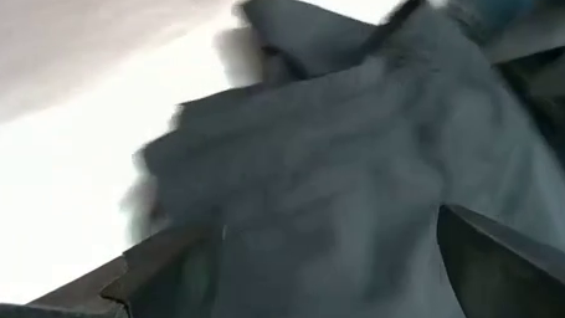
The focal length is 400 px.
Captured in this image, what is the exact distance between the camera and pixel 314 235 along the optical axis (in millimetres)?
202

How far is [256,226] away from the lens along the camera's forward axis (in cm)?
19.4

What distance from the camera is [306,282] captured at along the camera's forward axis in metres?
0.192

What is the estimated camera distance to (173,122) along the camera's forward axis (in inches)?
7.99

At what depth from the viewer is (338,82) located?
0.243 meters

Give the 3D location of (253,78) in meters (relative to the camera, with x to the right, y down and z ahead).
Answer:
(-0.017, -0.047, 0.238)

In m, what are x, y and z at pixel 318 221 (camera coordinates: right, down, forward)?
(0.018, 0.032, 0.206)

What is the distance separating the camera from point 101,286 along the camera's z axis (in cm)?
6.5

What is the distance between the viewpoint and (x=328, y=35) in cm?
26.0

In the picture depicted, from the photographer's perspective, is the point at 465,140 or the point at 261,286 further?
the point at 465,140

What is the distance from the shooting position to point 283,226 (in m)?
0.198

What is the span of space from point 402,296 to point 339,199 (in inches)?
2.37

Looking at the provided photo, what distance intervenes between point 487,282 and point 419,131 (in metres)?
0.190

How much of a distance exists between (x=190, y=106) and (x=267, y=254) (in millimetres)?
85

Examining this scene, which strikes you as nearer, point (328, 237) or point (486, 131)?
point (328, 237)

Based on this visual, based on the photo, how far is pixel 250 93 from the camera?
223mm

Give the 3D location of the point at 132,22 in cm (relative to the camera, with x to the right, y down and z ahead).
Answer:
(-7.9, -7.1, 21.1)

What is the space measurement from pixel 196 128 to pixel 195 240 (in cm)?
12.2

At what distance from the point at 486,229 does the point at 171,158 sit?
14.2cm

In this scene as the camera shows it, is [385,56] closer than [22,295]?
No
